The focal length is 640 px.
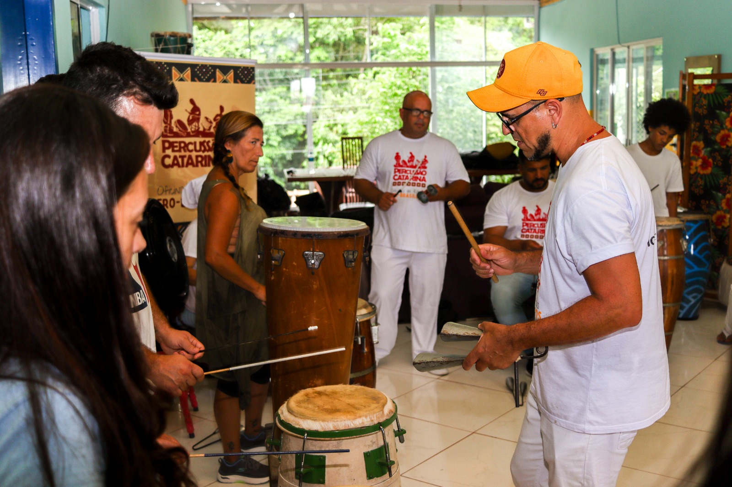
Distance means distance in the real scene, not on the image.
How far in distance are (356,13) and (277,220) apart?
8938 mm

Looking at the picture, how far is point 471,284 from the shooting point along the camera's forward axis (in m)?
5.06

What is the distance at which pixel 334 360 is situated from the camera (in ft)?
8.74

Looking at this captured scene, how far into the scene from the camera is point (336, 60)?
10844mm

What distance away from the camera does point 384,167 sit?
4266 mm

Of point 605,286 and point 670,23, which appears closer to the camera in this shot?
point 605,286

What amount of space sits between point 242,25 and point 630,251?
10.2 meters

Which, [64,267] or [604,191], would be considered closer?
[64,267]

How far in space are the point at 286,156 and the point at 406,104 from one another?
7111 millimetres

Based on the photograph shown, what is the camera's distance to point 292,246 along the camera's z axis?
258 cm

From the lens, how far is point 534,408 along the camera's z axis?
6.01ft

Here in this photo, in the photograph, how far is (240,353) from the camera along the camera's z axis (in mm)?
2791

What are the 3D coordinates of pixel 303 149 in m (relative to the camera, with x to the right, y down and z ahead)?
(-1.08, -1.64, 11.11)

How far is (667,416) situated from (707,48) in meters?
5.35

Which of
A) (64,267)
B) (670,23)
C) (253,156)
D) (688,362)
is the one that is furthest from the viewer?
(670,23)

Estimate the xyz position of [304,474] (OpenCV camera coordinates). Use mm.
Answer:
(-176, 662, 1831)

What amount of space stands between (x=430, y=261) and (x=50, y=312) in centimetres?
358

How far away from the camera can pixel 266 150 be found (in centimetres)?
1094

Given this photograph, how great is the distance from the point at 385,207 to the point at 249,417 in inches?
64.6

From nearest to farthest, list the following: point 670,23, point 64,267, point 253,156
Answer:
point 64,267, point 253,156, point 670,23

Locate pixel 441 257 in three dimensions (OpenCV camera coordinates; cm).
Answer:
(50, 10, 424)

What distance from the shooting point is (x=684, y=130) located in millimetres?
5000

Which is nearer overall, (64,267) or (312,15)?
(64,267)
